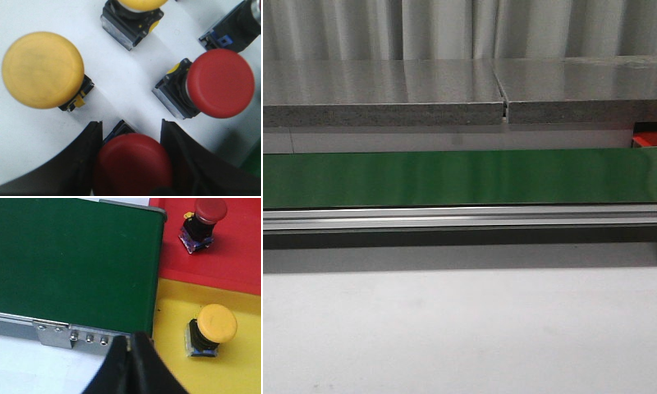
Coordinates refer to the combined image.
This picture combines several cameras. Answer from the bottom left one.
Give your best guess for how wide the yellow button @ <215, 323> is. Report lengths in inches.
1.4 in.
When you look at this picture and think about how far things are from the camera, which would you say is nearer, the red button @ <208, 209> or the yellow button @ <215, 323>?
The yellow button.
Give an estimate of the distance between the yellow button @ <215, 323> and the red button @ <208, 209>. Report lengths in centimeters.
13.3 cm.
